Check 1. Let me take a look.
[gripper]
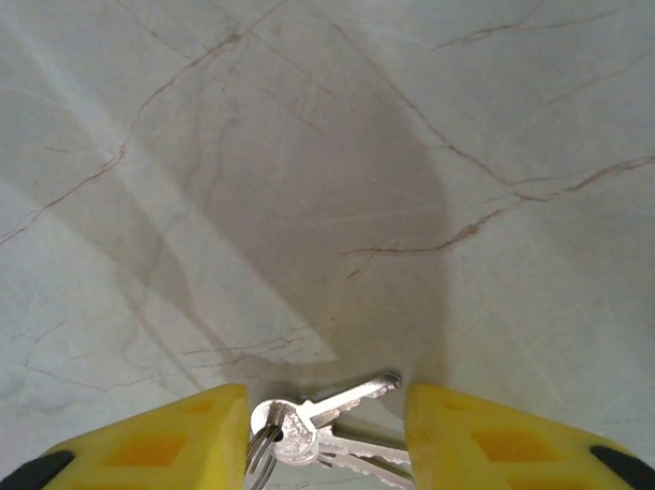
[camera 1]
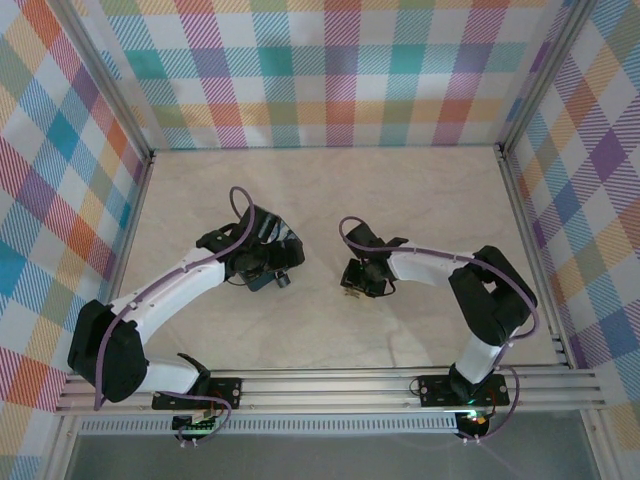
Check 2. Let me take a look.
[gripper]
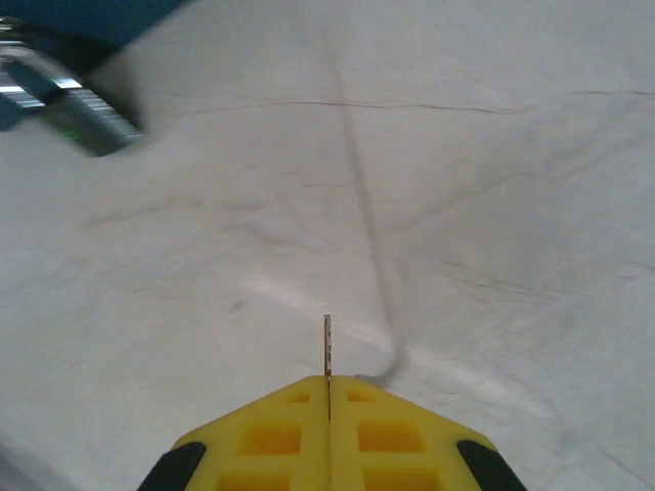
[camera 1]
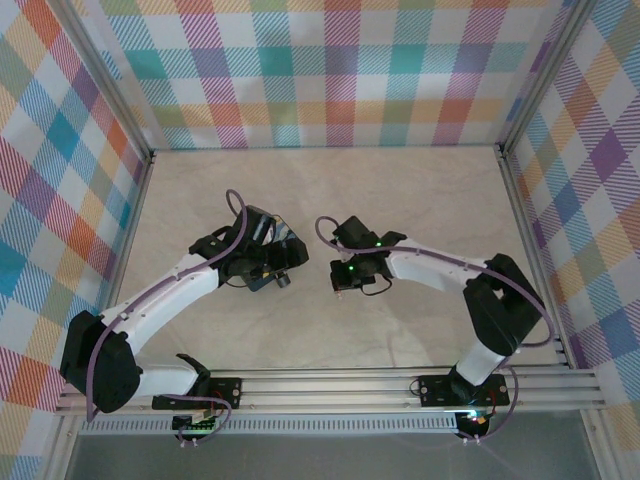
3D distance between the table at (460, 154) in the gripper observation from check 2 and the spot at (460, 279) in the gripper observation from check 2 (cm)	4.1
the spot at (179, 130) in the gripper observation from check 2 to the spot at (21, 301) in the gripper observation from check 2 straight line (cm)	15.2
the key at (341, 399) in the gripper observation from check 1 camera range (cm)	9.6
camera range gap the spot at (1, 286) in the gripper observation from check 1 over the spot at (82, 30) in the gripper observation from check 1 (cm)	3.7
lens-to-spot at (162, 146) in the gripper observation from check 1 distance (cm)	8.7
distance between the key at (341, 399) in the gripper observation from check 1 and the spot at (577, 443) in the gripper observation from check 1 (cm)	4.8
